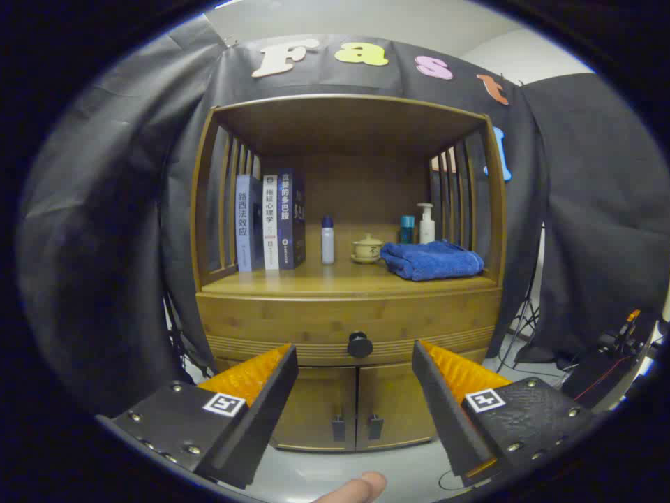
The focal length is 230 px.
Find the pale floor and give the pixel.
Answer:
[323,475]

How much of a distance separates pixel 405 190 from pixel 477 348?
22.10 inches

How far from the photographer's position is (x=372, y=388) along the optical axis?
35.0 centimetres

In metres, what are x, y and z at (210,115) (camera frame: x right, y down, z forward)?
(-0.232, -0.282, 0.293)

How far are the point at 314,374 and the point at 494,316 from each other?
354mm

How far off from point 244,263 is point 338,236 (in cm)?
30.2

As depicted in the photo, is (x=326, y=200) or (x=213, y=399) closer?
(x=213, y=399)

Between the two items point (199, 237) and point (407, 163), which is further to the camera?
point (407, 163)

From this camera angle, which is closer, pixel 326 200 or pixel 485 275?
pixel 485 275

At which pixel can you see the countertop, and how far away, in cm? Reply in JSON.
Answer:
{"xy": [323, 283], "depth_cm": 40.6}

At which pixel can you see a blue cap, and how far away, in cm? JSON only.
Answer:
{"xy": [328, 222], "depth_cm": 59.3}

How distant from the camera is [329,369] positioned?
0.343 meters

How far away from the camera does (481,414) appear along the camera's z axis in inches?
1.84

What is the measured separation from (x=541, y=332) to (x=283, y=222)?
1.451 meters

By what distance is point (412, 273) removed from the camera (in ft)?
1.281

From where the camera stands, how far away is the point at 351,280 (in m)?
0.422

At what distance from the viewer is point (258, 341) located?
336 mm

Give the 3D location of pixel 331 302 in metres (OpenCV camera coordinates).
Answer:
(-0.006, 0.085, 0.329)

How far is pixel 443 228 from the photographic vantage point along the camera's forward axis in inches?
23.73

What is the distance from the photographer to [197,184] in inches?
12.53
